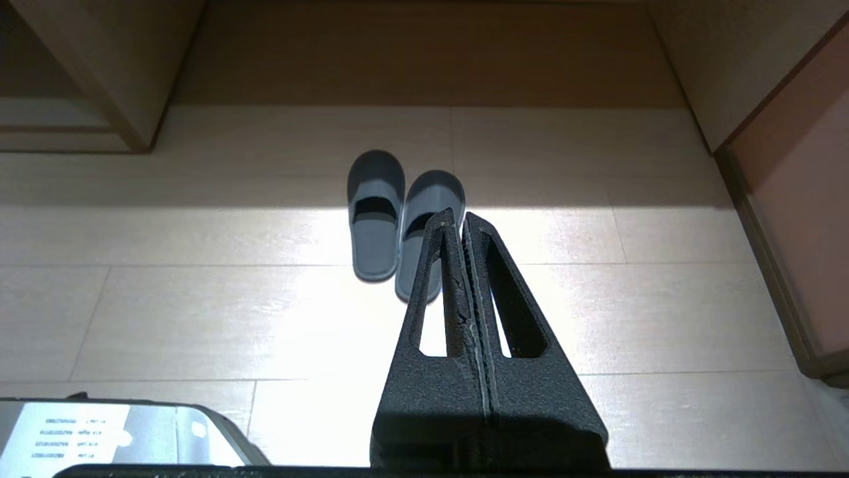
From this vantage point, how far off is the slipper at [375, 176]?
The z-distance from the camera to the slipper at [375, 176] is 77 cm.

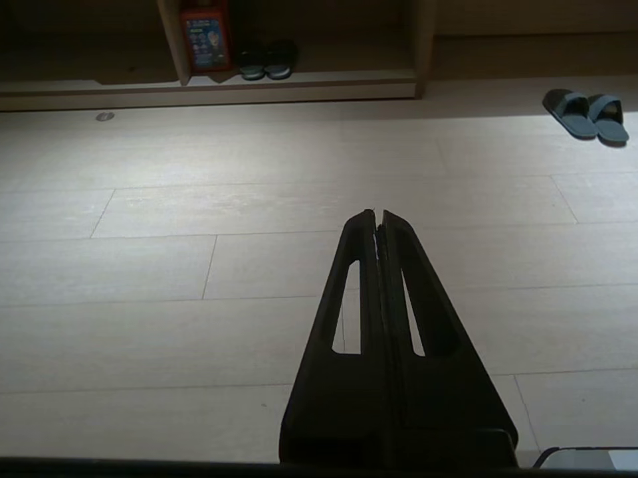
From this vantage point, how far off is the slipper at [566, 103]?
The z-distance from the camera to the slipper at [566, 103] is 138 cm.

